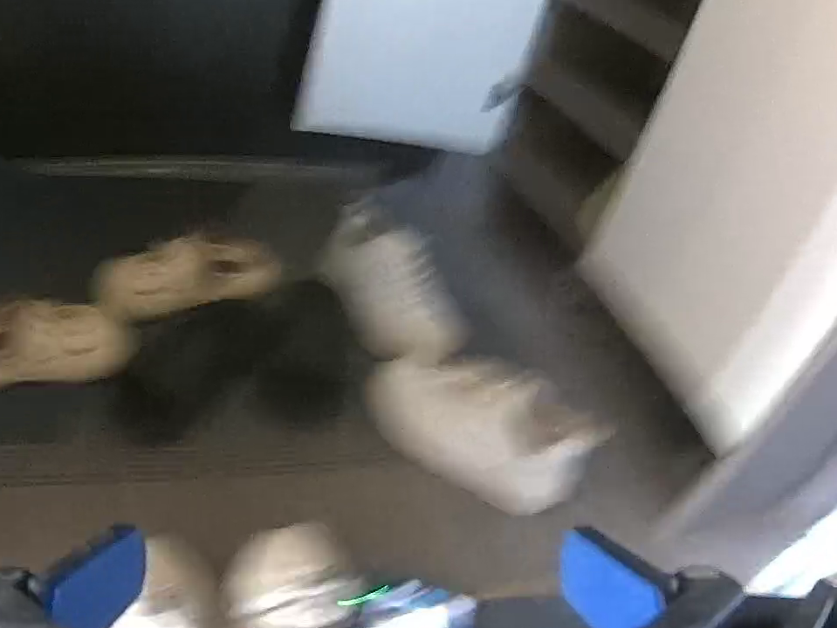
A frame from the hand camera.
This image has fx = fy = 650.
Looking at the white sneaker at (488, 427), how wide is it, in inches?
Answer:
6.3 inches
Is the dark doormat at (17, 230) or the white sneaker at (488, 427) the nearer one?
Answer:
the white sneaker
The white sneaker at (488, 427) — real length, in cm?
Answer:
31.1 centimeters
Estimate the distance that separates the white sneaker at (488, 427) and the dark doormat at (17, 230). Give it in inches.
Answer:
31.9 inches
